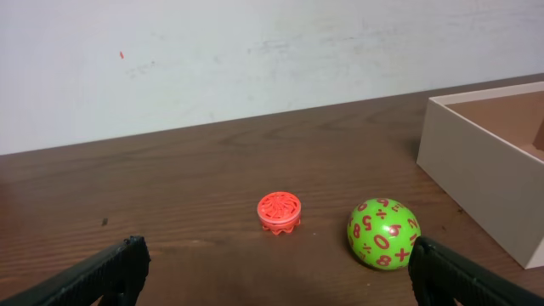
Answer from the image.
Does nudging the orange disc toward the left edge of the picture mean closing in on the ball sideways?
No
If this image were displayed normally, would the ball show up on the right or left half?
Right
